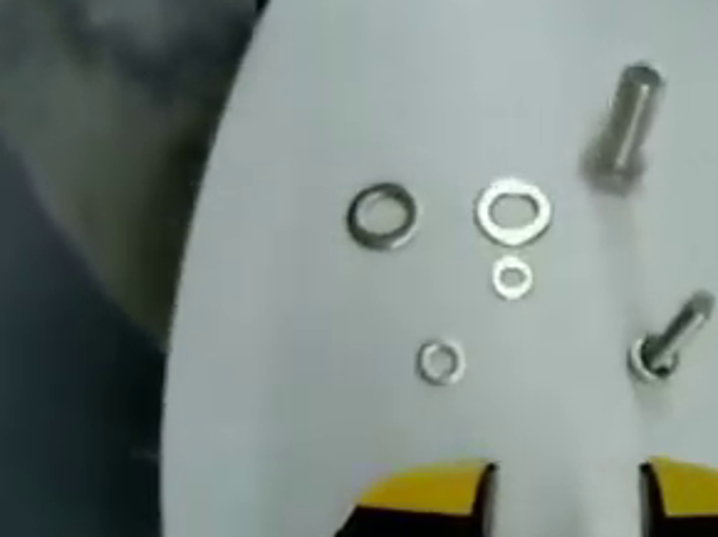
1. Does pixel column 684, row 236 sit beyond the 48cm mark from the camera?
no
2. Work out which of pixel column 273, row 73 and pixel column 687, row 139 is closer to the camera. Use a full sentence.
Depth-wise, of pixel column 273, row 73 and pixel column 687, row 139, the nearer is pixel column 687, row 139.
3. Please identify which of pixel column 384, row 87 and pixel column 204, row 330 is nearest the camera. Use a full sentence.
Between pixel column 384, row 87 and pixel column 204, row 330, the one closer to the camera is pixel column 204, row 330.
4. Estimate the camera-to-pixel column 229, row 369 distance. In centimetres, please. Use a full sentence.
The range from the camera to pixel column 229, row 369 is 22.2cm.
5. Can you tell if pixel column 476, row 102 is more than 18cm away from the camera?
yes
